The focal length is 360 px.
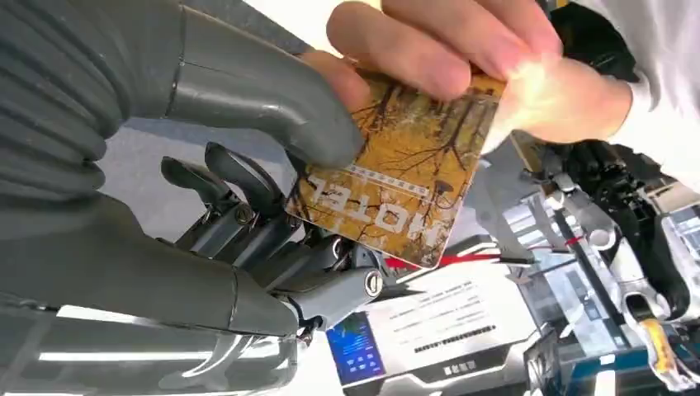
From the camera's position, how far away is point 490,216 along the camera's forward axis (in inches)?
124.46

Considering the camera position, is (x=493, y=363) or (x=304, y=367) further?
(x=493, y=363)

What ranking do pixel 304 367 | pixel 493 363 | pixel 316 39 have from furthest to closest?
pixel 493 363
pixel 304 367
pixel 316 39

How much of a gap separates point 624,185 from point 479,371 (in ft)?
20.737

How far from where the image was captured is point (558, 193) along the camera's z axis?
154.0cm

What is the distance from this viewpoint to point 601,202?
5.060ft

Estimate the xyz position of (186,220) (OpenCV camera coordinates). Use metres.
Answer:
(-1.149, 0.138, 2.486)

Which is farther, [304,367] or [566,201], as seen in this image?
[304,367]

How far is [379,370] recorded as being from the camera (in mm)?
7906

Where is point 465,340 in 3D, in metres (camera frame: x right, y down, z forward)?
(2.260, 2.758, 7.028)

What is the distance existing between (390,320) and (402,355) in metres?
0.756

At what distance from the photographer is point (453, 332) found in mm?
7177

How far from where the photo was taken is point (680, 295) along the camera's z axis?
1.352 m

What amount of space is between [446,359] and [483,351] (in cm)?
76.3

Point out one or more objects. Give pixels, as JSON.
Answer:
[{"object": "card", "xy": [397, 176]}]

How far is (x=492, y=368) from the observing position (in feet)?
21.854

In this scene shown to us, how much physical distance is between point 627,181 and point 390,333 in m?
7.066

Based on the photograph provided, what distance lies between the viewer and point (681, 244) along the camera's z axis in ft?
4.614
